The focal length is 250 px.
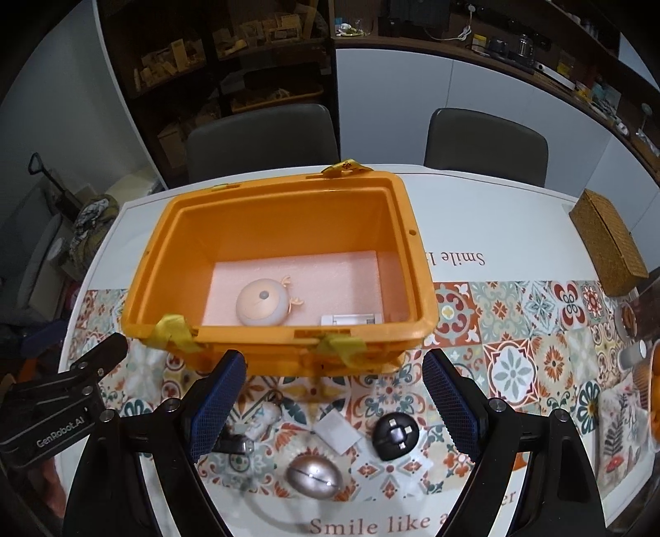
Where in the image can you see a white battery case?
(351, 319)

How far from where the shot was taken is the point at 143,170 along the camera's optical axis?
112.3 cm

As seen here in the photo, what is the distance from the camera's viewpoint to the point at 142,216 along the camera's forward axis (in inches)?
19.45

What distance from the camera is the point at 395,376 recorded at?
0.967 feet

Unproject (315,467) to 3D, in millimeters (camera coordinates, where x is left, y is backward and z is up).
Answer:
(20, -222, -196)

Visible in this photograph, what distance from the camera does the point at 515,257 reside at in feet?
1.234

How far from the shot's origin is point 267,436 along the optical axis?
0.263 metres

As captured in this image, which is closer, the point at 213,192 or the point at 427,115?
the point at 213,192

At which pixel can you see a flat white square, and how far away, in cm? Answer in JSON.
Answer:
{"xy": [338, 430], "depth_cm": 24.7}

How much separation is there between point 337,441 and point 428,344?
6.61 inches

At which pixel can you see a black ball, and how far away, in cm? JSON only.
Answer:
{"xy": [396, 436], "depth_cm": 23.5}

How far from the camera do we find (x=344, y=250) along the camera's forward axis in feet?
1.205

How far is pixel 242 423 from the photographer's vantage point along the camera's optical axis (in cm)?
27.1

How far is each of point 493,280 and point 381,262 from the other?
197 millimetres

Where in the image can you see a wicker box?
[609, 242]

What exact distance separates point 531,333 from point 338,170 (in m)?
0.367

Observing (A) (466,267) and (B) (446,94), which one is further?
(B) (446,94)

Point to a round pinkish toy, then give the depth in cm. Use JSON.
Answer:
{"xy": [262, 302], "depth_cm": 30.3}

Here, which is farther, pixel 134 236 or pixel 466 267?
pixel 134 236

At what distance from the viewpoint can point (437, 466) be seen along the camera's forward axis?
0.231m

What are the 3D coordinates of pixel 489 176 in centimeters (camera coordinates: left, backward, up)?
(-38.9, -50.7, 27.0)

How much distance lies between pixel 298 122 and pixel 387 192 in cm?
37.7
